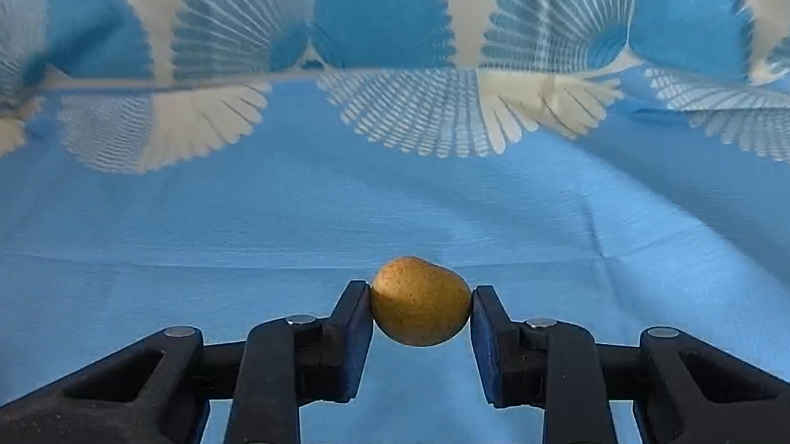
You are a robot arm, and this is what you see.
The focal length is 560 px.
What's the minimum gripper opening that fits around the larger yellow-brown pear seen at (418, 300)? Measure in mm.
24 mm
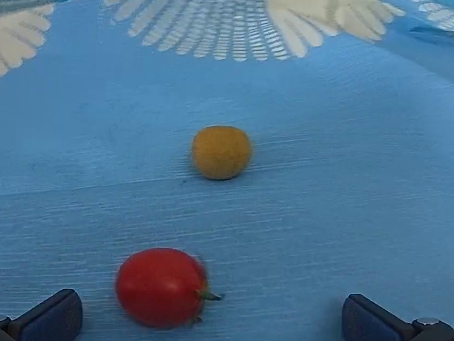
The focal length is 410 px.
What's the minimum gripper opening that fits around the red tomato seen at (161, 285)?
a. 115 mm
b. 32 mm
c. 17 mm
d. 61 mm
b
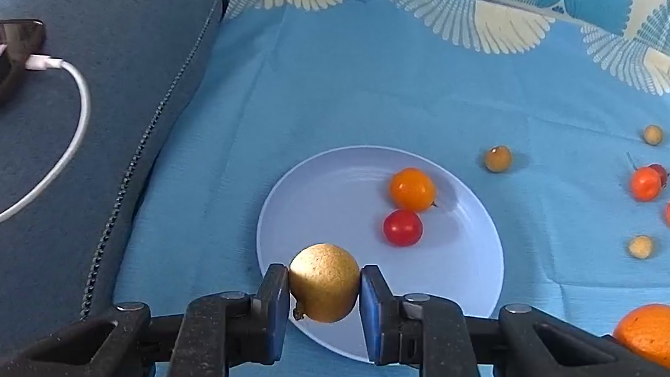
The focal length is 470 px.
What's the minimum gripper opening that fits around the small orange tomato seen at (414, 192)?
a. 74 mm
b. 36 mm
b
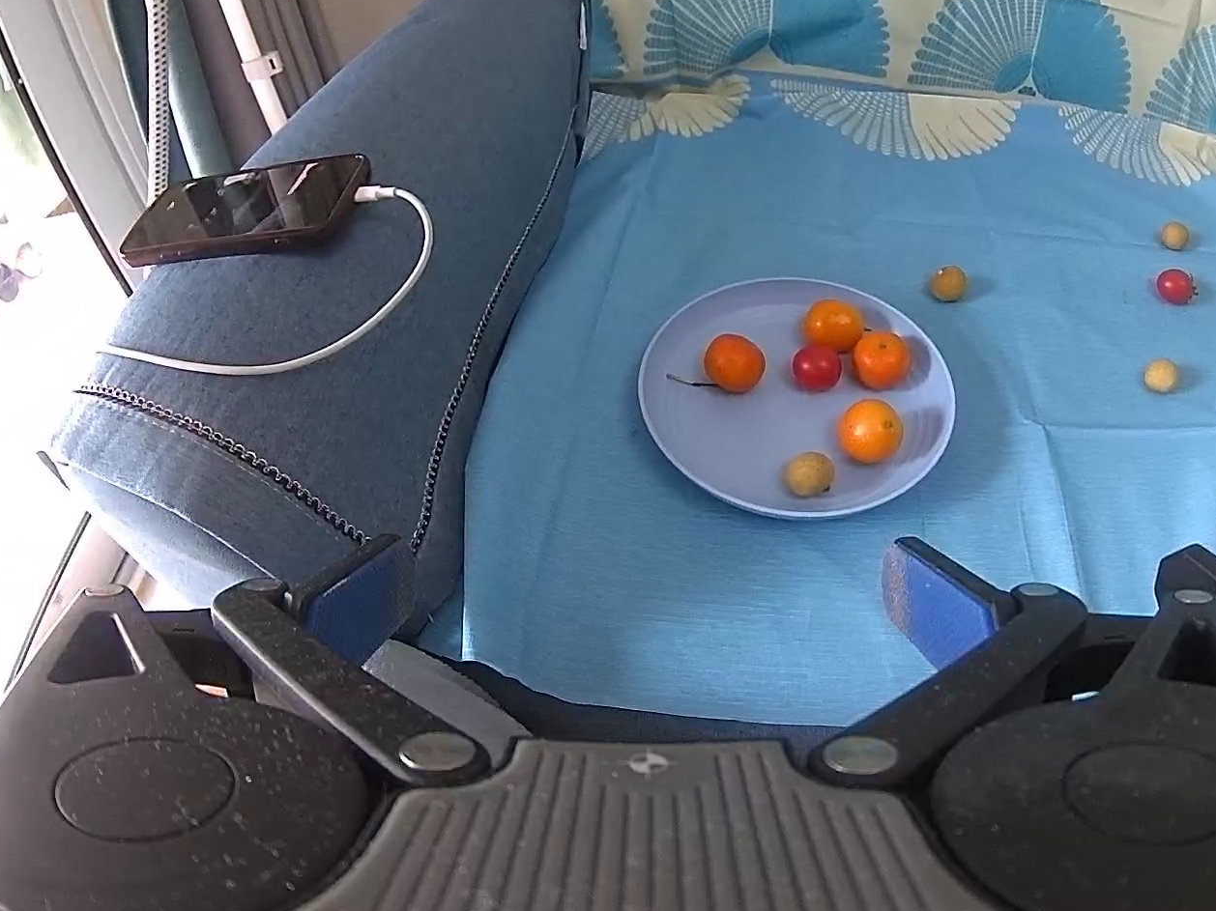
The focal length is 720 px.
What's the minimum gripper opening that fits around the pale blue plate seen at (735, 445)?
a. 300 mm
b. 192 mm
b
